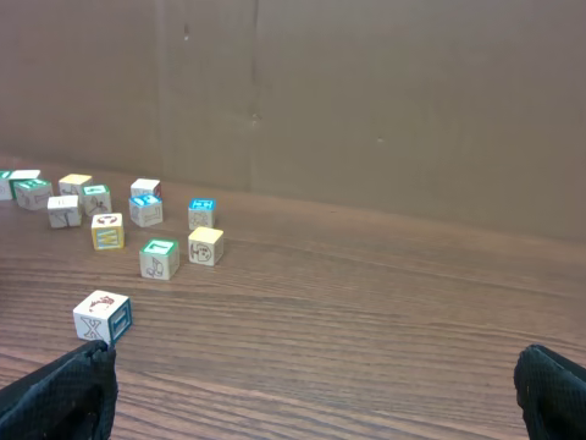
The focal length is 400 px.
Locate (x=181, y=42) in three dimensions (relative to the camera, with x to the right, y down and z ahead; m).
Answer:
(-0.156, -0.251, 0.572)

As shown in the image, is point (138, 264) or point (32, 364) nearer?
point (32, 364)

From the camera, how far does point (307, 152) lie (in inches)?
23.87

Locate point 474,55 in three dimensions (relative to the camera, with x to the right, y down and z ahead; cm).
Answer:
(24.2, -22.0, 50.7)

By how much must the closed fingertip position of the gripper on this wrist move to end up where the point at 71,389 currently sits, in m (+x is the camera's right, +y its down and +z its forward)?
(-0.052, -0.001, -0.012)

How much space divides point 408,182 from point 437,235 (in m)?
0.092

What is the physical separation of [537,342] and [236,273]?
32.1 centimetres

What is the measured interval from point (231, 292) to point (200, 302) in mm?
32

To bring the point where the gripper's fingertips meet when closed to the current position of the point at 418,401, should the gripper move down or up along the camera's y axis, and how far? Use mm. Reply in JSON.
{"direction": "down", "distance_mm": 110}

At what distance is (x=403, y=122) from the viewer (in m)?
0.561

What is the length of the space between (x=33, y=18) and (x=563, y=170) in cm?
80.8

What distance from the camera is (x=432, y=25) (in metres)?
0.500

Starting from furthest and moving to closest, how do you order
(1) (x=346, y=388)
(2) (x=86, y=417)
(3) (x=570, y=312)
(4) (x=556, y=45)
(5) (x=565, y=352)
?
(4) (x=556, y=45)
(3) (x=570, y=312)
(5) (x=565, y=352)
(1) (x=346, y=388)
(2) (x=86, y=417)

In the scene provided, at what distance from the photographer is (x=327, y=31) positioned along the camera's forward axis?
527 millimetres

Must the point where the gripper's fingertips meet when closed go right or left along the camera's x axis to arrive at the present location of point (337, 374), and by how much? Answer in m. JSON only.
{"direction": "right", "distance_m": 0.029}

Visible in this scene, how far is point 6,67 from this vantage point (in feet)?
2.126

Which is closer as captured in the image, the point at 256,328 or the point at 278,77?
the point at 256,328

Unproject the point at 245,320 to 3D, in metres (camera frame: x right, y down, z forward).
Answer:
(-0.043, 0.094, 0.377)

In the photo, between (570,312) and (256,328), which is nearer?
(256,328)

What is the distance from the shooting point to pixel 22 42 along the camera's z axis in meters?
0.624

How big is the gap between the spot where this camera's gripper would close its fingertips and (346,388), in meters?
0.243

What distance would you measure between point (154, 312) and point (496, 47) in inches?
20.44

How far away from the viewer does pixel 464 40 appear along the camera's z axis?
0.502 metres

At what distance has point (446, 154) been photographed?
57.1 cm

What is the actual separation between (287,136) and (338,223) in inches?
6.00

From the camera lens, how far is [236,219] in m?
0.563

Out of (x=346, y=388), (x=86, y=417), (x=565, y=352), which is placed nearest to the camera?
(x=86, y=417)
